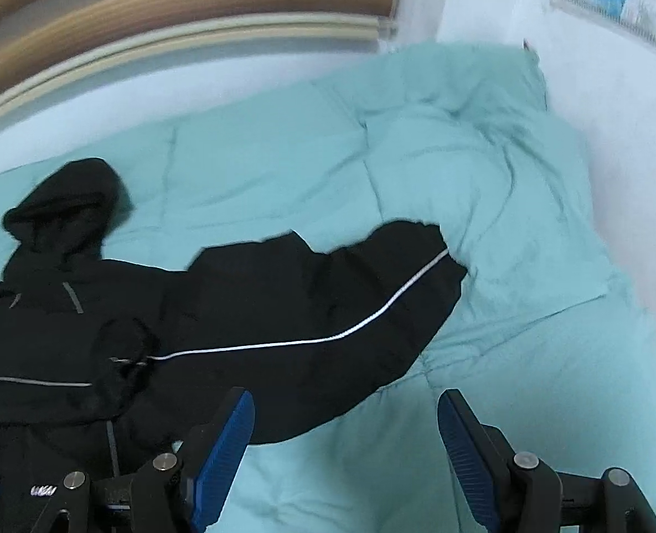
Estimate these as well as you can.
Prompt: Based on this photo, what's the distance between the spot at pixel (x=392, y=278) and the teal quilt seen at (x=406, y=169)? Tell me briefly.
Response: About 19.0 centimeters, straight-line.

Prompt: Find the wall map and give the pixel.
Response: The camera can't see the wall map from here.

